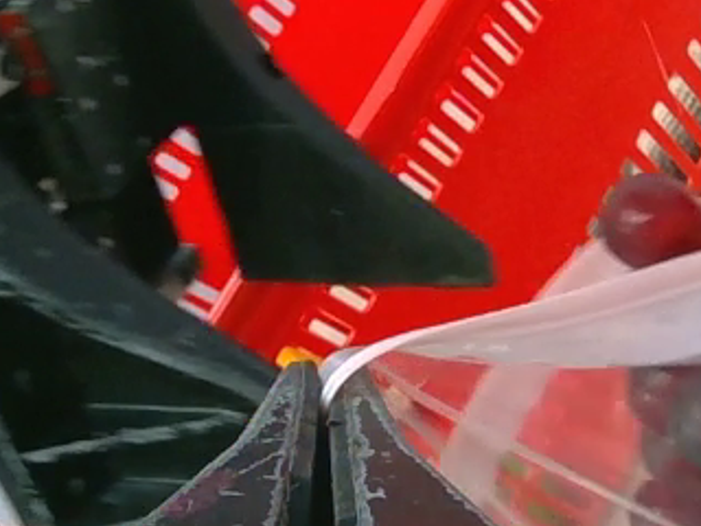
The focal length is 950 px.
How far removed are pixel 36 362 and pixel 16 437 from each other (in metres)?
0.02

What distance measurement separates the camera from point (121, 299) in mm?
183

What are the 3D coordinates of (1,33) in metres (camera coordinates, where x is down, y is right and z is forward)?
(-0.051, -0.078, 0.212)

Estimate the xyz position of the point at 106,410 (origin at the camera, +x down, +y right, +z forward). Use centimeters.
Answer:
(3.1, -5.1, 19.7)

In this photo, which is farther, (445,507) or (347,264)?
(347,264)

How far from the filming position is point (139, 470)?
0.661 feet

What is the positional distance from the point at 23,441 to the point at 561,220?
249mm

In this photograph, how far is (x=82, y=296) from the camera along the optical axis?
0.18 metres

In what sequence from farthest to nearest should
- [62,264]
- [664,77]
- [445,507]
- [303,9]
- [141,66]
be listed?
1. [303,9]
2. [664,77]
3. [141,66]
4. [62,264]
5. [445,507]

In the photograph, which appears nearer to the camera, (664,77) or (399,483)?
(399,483)

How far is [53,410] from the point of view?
200mm

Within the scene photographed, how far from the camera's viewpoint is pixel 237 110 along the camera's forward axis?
0.25 metres

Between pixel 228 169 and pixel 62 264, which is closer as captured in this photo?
pixel 62 264

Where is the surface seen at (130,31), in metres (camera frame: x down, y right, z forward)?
(-0.059, -0.056, 0.240)

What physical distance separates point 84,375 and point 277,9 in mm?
461

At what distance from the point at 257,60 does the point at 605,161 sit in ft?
0.64

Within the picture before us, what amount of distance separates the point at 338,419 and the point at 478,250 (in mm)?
135

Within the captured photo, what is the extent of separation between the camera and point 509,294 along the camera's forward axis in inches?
14.84

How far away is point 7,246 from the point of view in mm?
174

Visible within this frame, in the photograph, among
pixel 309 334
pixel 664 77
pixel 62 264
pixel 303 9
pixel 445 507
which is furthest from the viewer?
pixel 303 9

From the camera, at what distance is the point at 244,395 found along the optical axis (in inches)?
7.20

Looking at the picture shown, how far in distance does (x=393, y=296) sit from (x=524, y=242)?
7.0cm

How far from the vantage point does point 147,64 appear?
247 millimetres
